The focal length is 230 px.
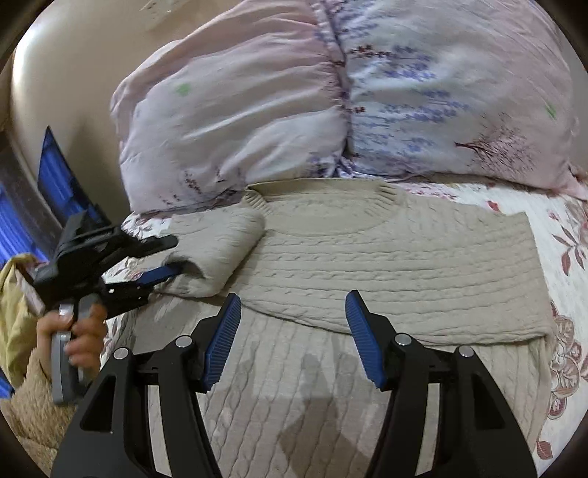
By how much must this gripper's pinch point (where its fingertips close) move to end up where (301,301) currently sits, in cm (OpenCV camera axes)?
(0.6, 1.4, 5.4)

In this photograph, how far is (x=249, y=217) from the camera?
26.3cm

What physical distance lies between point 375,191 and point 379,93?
0.13 meters

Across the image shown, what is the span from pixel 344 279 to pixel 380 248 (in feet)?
0.16

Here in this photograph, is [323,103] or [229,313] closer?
[229,313]

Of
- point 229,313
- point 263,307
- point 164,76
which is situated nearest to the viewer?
point 229,313

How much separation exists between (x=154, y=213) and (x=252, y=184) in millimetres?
269

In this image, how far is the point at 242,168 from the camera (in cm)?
30.8

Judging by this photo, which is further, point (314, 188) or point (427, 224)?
point (314, 188)

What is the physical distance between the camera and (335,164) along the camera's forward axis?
30.1 centimetres

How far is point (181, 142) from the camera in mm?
271

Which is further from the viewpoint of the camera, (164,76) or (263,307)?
(164,76)

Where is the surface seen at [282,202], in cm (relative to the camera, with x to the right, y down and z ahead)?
(-1.5, -5.4, 31.5)

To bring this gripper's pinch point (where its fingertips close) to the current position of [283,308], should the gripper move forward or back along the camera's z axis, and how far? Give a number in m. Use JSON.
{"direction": "forward", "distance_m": 0.055}

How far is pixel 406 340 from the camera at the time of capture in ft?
0.24

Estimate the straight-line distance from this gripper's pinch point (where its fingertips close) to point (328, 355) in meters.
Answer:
0.06

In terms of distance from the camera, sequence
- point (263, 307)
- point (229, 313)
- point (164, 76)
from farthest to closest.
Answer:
point (164, 76)
point (263, 307)
point (229, 313)

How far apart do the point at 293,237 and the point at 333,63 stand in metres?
0.25

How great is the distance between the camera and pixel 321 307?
0.17 m

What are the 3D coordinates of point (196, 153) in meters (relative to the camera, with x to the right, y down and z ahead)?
(-0.141, -0.127, 0.292)

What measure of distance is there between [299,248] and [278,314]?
81mm

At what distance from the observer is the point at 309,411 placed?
13.4 cm

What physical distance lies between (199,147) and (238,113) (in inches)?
2.95

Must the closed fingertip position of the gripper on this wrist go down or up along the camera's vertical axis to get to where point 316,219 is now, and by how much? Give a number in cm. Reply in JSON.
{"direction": "up", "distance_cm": 6.2}

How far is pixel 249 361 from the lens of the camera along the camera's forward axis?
0.561 feet

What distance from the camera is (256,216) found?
0.878 feet

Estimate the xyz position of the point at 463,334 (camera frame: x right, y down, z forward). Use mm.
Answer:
(131, 72, 126)
